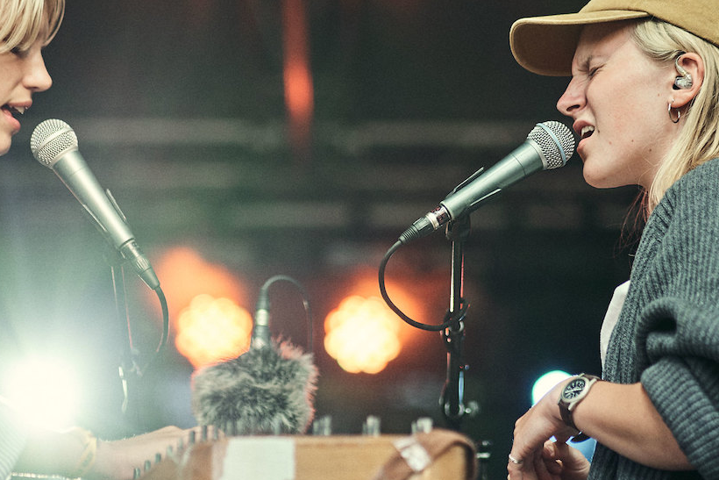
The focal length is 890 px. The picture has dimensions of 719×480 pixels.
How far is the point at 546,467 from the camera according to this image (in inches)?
76.9

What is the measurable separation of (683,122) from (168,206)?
475 centimetres

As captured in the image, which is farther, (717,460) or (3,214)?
(3,214)

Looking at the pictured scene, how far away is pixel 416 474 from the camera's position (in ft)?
4.34

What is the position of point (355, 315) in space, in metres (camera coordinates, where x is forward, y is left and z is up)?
(6.65, 0.04, -0.56)

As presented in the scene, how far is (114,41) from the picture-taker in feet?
16.1

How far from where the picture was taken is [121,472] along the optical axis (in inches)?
61.6

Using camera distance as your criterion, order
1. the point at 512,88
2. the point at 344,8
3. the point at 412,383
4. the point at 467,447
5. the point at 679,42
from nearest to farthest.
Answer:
1. the point at 467,447
2. the point at 679,42
3. the point at 344,8
4. the point at 512,88
5. the point at 412,383

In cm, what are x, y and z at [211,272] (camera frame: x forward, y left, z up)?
(651, 109, -24)

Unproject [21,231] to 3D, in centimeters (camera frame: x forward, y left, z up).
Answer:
(609, 238, 6)

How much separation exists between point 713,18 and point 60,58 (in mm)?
3929

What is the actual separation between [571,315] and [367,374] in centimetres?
162

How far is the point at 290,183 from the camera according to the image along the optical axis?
631cm

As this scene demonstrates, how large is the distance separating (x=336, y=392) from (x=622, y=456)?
539 cm

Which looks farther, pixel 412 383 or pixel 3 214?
pixel 412 383

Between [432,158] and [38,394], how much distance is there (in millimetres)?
3079

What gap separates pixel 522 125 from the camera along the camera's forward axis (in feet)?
20.2

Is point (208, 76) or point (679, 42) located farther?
point (208, 76)

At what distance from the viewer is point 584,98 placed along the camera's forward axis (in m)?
2.12

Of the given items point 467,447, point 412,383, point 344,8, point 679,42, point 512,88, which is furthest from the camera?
point 412,383

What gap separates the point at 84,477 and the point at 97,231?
2.84ft

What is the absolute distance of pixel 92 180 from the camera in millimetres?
2249

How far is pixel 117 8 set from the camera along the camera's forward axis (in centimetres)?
469
